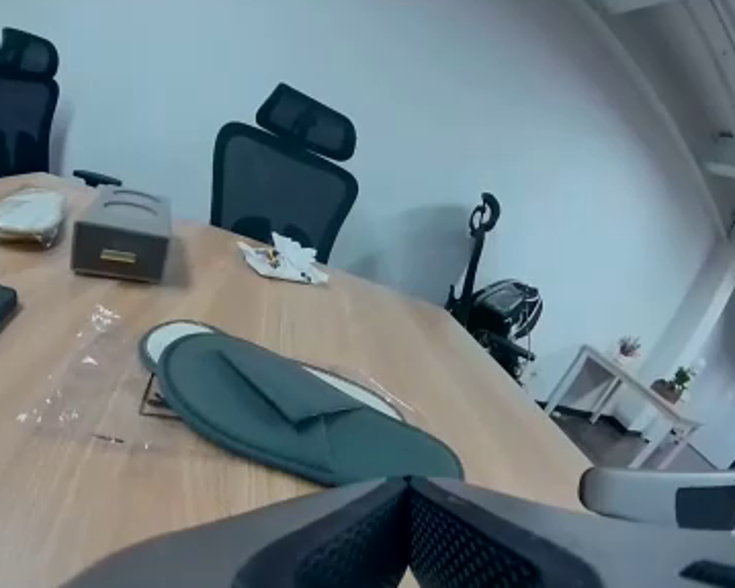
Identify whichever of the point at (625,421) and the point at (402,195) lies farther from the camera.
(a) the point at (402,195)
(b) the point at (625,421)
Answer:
b
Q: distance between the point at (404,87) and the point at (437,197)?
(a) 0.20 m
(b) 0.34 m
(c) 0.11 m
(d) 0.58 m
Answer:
d
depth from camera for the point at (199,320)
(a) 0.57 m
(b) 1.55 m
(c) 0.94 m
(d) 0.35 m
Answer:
d
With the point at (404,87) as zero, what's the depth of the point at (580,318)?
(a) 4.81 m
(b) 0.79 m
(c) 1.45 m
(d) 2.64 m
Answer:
b
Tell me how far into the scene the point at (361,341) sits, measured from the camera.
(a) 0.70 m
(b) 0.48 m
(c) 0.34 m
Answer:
b
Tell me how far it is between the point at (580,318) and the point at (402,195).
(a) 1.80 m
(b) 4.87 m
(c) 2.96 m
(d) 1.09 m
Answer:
a
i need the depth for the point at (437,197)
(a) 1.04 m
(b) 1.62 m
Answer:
b
